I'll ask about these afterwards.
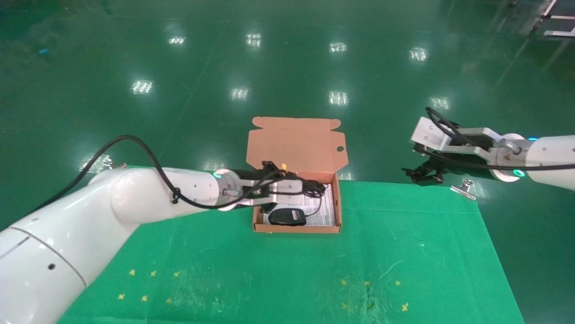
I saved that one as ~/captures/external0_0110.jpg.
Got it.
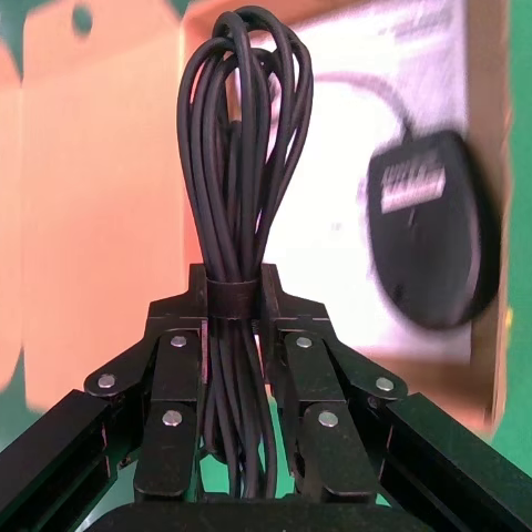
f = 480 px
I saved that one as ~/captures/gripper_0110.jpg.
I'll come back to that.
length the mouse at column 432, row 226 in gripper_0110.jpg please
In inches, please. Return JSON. {"estimate_in": 3.9}
